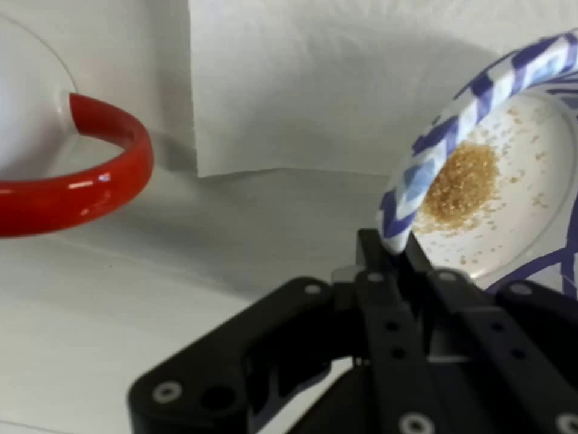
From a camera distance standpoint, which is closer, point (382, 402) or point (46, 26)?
point (382, 402)

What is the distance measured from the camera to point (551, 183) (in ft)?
0.779

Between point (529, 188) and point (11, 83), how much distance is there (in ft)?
0.811

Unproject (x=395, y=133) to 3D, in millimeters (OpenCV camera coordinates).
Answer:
(50, -39, 205)

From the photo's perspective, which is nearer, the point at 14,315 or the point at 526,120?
the point at 526,120

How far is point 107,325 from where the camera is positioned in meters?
0.291

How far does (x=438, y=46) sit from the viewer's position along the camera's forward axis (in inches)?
7.22

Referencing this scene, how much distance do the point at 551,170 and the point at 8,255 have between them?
0.308m

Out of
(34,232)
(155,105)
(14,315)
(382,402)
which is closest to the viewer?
(382,402)

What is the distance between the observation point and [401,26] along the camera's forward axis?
0.179m

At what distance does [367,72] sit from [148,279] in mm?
173

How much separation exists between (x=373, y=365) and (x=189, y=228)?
0.176 metres

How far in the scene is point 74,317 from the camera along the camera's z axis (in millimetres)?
288

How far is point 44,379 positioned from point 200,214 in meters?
0.196

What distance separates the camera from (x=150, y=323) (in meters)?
0.289

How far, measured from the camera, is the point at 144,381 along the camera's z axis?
0.292ft

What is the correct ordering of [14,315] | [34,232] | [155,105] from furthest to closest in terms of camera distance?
[14,315] > [155,105] > [34,232]

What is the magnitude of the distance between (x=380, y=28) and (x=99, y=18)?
0.116m

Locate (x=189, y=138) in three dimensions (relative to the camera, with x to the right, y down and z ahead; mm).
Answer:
(-47, -37, 214)

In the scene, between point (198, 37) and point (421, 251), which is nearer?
point (421, 251)

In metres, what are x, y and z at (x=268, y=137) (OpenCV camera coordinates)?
(-0.009, -0.038, 0.211)

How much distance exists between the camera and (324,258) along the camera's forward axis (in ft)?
0.831

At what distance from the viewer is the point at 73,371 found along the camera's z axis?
1.047ft
